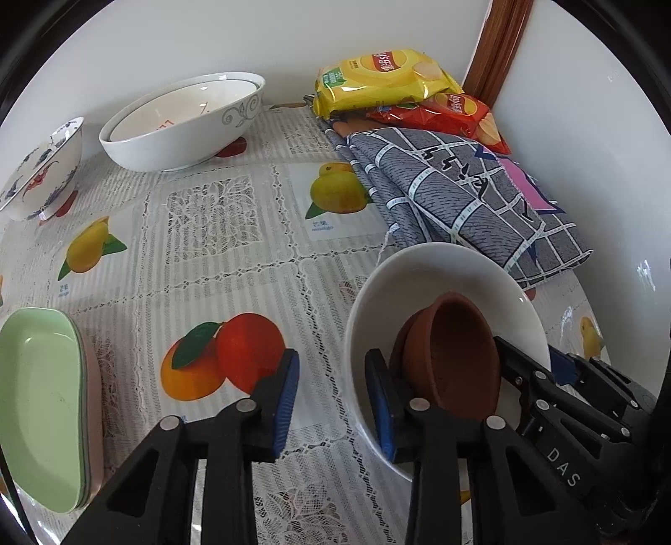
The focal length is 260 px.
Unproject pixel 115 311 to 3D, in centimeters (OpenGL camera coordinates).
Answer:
(-16.0, -1.4, -14.2)

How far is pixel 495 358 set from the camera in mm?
114

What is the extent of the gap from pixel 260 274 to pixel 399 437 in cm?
13.7

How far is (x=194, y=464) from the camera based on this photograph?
2.41 inches

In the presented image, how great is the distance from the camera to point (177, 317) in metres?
0.150

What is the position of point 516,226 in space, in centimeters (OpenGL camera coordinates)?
(18.1, 6.4, -20.0)

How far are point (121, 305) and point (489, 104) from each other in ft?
2.185

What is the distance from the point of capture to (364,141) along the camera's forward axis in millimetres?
197

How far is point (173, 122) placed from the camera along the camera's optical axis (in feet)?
0.793

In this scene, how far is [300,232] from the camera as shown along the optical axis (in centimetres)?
19.4

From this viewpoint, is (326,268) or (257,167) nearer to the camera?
(326,268)

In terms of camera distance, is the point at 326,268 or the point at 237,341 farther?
the point at 326,268

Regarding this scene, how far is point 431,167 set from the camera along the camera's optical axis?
16.6 cm

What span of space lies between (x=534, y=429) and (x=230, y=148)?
13.31 inches

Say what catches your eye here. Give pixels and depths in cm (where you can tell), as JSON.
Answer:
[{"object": "blue-and-red patterned bowl", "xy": [38, 168]}, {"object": "folded grey checked cloth", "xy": [461, 197], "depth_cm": 14.8}, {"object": "brown clay bowl", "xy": [453, 356], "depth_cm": 11.7}, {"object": "white bowl", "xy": [440, 273], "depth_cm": 13.4}]

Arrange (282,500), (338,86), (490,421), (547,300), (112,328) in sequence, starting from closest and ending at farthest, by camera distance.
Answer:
(490,421) < (282,500) < (112,328) < (547,300) < (338,86)

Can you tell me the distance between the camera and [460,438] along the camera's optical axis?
0.064 m

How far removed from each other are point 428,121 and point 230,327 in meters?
0.331
